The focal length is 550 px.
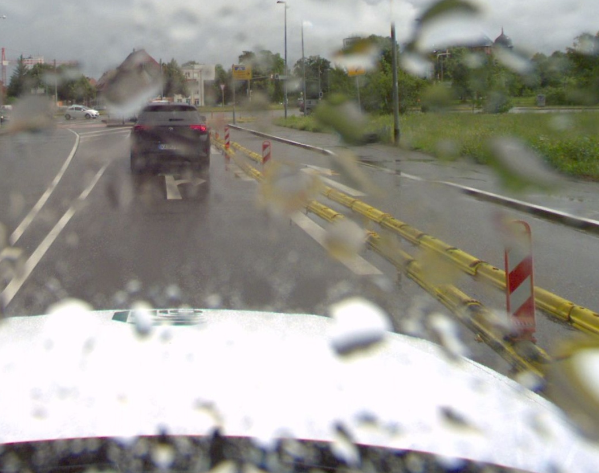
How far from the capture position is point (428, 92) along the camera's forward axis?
42526mm

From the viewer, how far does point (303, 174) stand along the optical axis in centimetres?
1082

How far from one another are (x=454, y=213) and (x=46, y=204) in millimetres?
6108

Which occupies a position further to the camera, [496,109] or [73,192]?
[496,109]

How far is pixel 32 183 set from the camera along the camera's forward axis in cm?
998

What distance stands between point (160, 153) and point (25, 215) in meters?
4.21

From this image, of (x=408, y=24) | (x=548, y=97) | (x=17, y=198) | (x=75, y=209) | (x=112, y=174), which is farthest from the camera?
(x=548, y=97)

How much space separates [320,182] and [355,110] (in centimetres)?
3270

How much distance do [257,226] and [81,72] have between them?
109 feet

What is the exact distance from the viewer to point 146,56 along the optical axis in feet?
128

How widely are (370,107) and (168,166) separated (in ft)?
106

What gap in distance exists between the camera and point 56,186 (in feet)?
32.0

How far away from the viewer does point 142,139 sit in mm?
11066

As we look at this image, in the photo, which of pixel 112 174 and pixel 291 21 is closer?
pixel 112 174

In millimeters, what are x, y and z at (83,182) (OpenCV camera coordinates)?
(-4046, -870, 9924)

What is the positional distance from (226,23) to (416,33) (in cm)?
2473

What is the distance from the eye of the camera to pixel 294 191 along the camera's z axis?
8.89 meters

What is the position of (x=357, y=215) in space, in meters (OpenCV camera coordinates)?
(0.66, -0.29, 7.71)

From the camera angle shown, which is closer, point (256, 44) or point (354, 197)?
point (354, 197)

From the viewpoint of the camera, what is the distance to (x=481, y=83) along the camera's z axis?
1745 inches

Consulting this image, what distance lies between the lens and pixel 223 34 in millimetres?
35554

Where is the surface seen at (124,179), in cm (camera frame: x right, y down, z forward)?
(-351, -102, 1080)

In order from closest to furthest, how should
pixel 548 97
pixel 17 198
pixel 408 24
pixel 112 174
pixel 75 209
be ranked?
pixel 75 209 → pixel 17 198 → pixel 112 174 → pixel 408 24 → pixel 548 97
